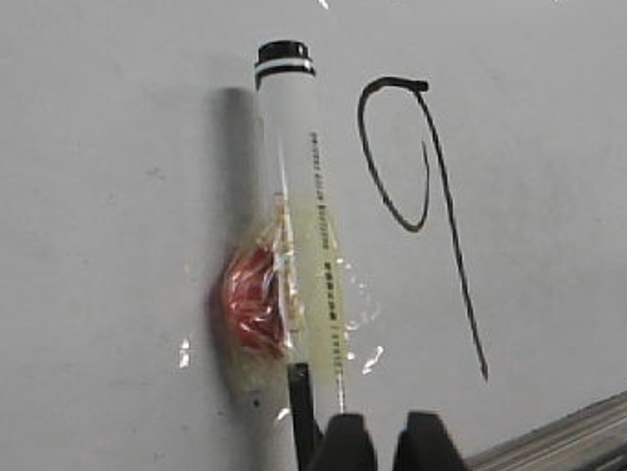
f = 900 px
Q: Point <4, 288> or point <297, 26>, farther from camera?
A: point <297, 26>
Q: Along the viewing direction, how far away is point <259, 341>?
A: 0.23 m
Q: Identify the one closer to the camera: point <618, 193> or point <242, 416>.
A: point <242, 416>
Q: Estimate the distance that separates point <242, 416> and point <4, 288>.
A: 0.07 m
